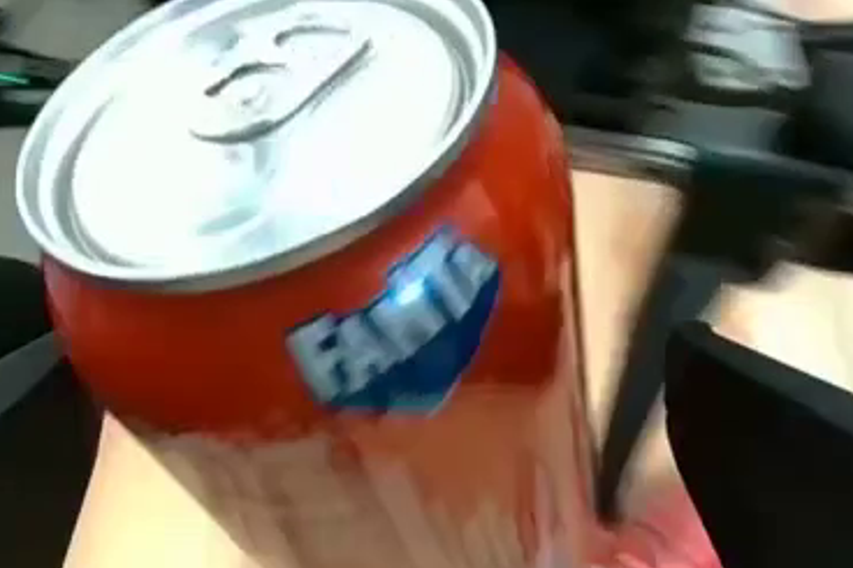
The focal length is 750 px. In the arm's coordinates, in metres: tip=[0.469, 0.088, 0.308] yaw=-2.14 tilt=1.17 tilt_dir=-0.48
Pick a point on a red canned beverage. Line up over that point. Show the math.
Red canned beverage: at (295, 170)
Going straight down, the gripper lands at: (393, 354)
Error right in the picture ~ -0.005 m
Error up in the picture ~ -0.003 m
Picture right, in the arm's axes = (cos(yaw), sin(yaw)) = (cos(-2.14), sin(-2.14)) = (-0.539, -0.842)
Picture up, in the arm's axes = (-sin(yaw), cos(yaw)) = (0.842, -0.539)
Move = error right * picture right + error up * picture up = -0.005 * (-0.539, -0.842) + (-0.003) * (0.842, -0.539) = (0.000, 0.006) m
New position = tip + move = (0.469, 0.088) + (0.000, 0.006) = (0.469, 0.094) m
Length of the move = sqrt(0.000**2 + 0.006**2) = 0.006 m
Already lined up (within 0.02 m)? 0.006 < 0.02, so yes
